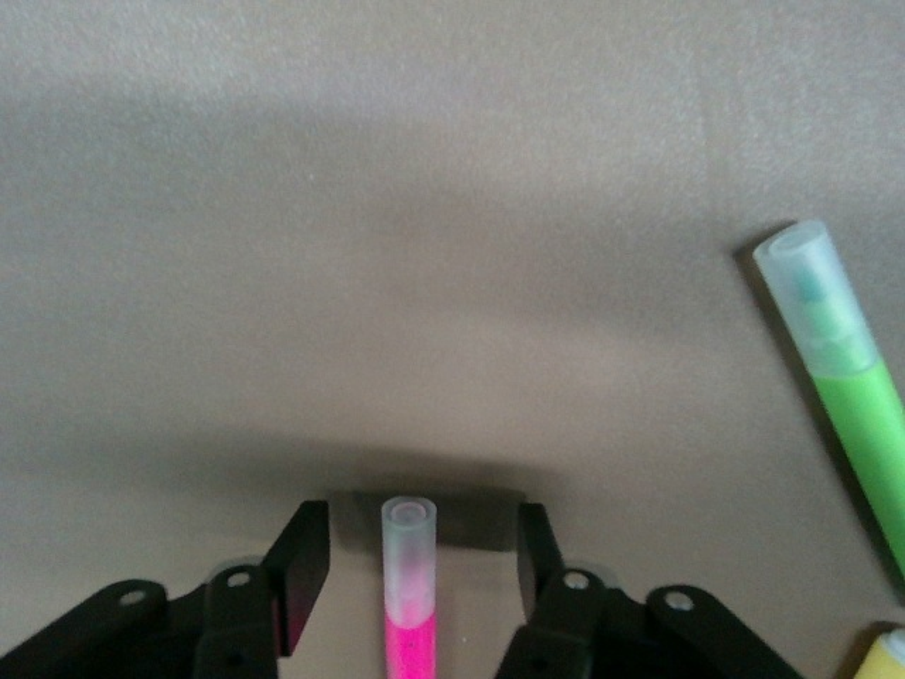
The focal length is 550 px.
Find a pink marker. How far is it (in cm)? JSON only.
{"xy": [406, 623], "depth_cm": 16.4}
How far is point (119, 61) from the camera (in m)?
0.124
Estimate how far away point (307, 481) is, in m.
0.160
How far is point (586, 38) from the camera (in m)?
0.117
